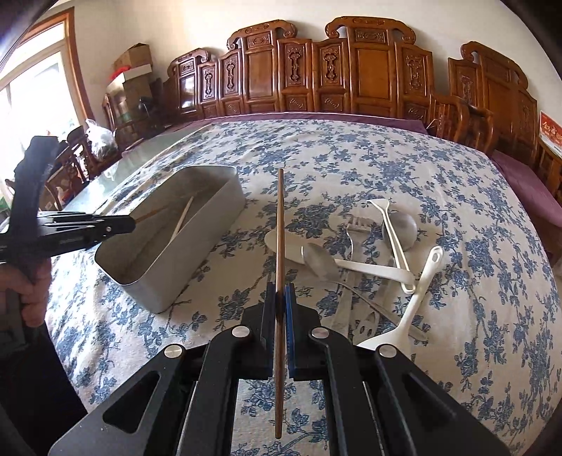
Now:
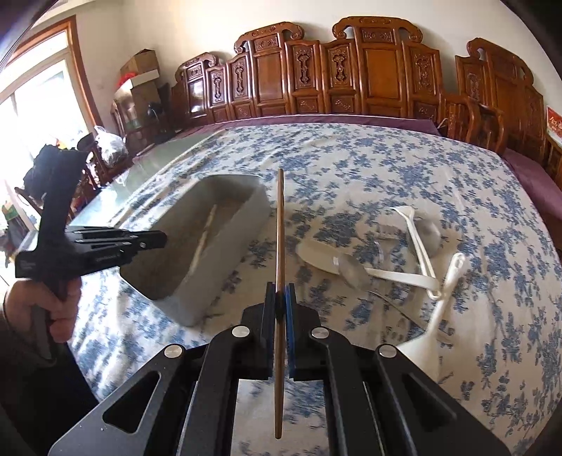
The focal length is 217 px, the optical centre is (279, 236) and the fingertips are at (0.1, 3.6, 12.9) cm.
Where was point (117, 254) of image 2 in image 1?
[80, 237]
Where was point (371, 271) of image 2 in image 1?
[341, 262]
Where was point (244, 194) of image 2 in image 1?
[219, 185]
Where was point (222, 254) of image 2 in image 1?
[192, 243]
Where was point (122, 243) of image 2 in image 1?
[87, 226]
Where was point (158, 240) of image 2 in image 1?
[125, 224]
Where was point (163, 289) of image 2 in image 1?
[133, 275]
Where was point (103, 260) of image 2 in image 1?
[67, 243]
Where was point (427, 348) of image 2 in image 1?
[399, 345]
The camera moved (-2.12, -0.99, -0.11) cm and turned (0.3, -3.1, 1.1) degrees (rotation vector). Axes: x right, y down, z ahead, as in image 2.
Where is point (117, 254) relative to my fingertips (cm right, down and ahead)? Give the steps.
Match in image 1: (80, 237)
Lens distortion: too large to triangulate
Estimated depth ≈ 14.4 cm
Right of the camera ≈ -13.7 cm
Down from the camera ≈ 1.5 cm
Offset = (right, down, depth) - fingertips = (-13.7, 1.5, 14.4) - (0.1, 3.6, 12.9) = (-13.8, -2.1, 1.5) cm
Would the fingertips close on that exact spot? no
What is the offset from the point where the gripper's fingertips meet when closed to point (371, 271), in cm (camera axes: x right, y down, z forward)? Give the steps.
Match in image 1: (341, 262)
Lens distortion: too large to triangulate
Estimated depth ≈ 20.9 cm
Right of the camera ≈ 9.5 cm
Down from the camera ≈ 3.6 cm
Offset = (right, down, depth) - fingertips = (9.5, 3.6, 20.9) - (0.1, 3.6, 12.9) = (9.4, 0.0, 8.0) cm
Would the fingertips close on that exact spot? no
